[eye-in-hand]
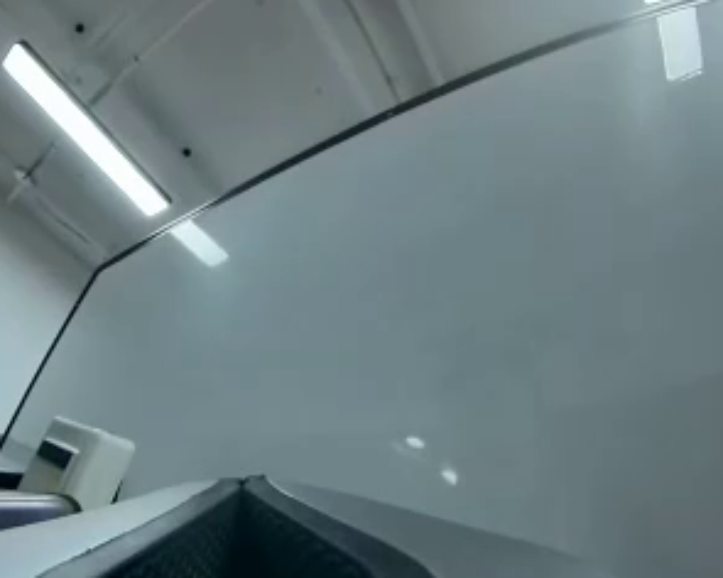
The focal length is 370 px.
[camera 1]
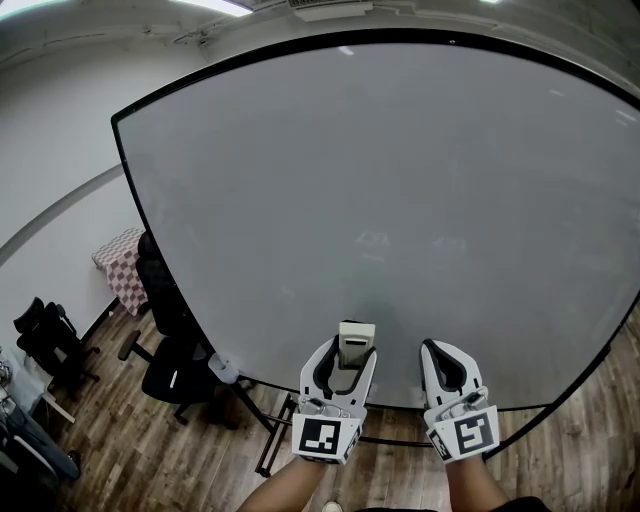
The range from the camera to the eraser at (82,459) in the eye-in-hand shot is 4.4 in.
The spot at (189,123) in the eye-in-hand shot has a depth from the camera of 83.3 in.
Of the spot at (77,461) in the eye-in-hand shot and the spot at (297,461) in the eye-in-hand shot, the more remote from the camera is the spot at (297,461) in the eye-in-hand shot.
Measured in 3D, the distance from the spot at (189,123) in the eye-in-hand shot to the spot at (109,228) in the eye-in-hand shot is 49.4 in.
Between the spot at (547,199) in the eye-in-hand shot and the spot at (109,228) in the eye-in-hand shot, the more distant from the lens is the spot at (109,228) in the eye-in-hand shot.
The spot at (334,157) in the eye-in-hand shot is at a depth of 16.3 in.
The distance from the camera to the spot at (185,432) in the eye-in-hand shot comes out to 9.5 in.
